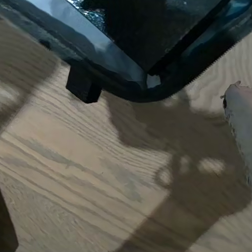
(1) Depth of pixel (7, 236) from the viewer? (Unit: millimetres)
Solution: 560
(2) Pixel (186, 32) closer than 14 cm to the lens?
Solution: no
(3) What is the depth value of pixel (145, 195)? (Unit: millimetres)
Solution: 532
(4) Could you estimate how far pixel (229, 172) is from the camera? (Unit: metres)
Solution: 0.520
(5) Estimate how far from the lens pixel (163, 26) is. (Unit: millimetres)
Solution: 259
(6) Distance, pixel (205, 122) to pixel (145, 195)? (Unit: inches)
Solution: 6.0
